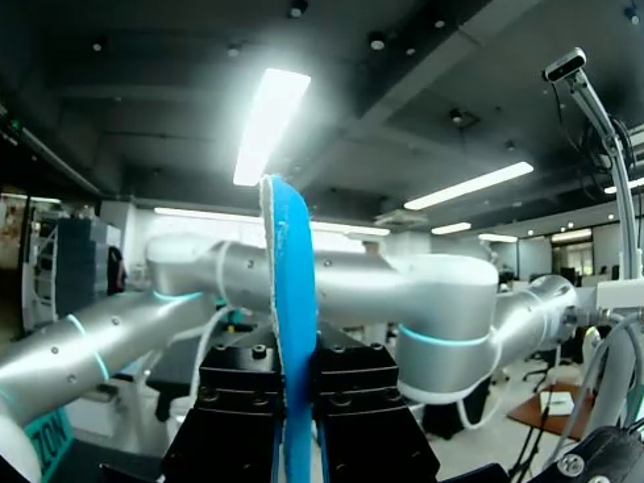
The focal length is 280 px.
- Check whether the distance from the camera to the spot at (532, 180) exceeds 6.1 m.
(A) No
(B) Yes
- (A) No
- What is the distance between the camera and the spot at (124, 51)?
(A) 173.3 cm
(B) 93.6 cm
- (A) 173.3 cm
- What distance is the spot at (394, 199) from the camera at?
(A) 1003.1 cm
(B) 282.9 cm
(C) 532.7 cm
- (C) 532.7 cm
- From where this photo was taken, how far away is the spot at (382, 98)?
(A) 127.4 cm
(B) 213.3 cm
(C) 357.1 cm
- (B) 213.3 cm
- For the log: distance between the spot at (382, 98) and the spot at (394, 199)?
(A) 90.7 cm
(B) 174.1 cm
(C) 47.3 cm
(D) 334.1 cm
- (D) 334.1 cm
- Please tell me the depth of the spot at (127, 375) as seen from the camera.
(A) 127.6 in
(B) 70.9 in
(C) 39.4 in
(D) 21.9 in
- (C) 39.4 in
